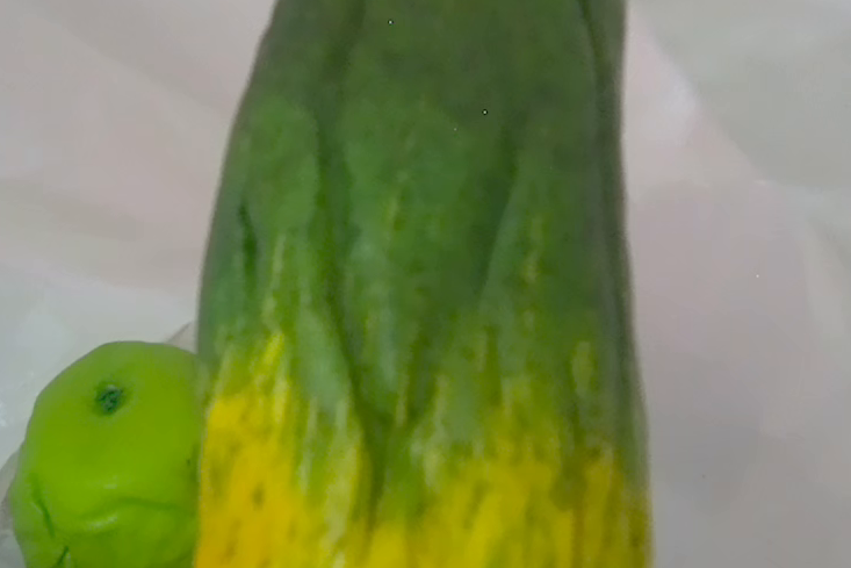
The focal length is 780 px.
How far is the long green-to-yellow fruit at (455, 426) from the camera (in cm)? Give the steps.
True size ≈ 3.8 cm
Edge pixels: (197, 426), (644, 426)
Size in pixels = 644 - 197 = 447 px
Distance = focal length * true size / size in pixels = 780 * 3.8 / 447 = 6.6 cm
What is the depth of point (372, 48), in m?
0.07
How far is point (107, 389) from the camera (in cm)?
22.8
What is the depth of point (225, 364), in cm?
6.6
